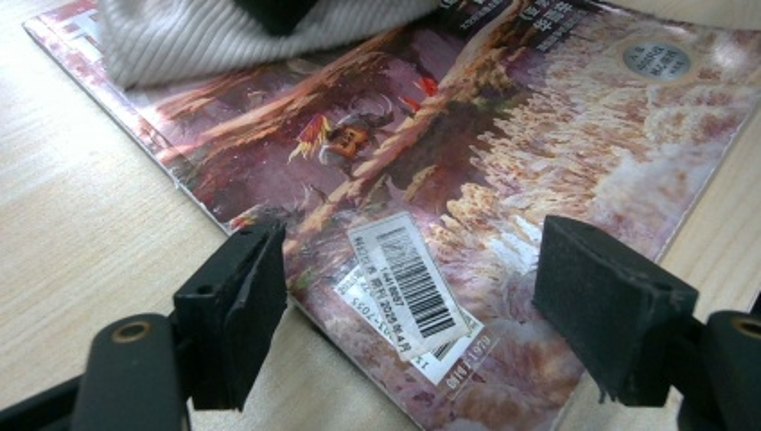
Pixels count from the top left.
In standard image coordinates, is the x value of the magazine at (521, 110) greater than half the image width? yes
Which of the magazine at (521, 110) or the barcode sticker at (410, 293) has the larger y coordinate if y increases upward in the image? the magazine
